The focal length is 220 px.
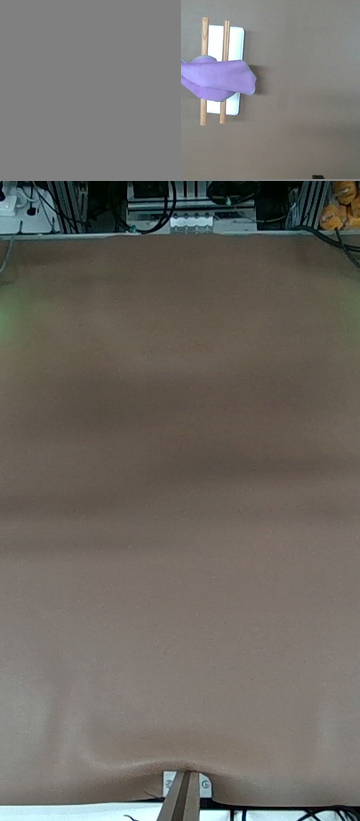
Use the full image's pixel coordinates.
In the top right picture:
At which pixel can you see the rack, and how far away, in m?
[226, 44], 0.510 m

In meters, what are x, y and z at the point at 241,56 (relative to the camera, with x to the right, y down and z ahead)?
(-0.080, -0.088, 0.606)

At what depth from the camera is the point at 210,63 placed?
1.563ft

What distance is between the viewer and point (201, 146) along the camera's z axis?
0.646 metres

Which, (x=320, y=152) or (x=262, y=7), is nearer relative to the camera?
(x=262, y=7)

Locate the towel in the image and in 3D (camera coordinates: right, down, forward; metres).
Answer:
(213,78), at (-0.125, -0.023, 0.480)

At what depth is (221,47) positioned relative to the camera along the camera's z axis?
60.6cm

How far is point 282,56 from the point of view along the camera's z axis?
24.08 inches

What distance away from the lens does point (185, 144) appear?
647mm

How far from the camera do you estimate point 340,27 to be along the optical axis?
60.0 centimetres

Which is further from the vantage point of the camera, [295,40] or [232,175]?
[232,175]

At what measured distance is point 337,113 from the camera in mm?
627

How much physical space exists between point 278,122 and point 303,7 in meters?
0.315

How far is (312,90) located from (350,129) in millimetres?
157

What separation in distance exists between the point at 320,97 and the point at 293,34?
0.185 metres

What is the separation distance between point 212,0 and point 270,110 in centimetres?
33.6

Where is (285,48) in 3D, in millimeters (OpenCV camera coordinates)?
(39, -109, 609)

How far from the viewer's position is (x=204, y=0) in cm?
59.7
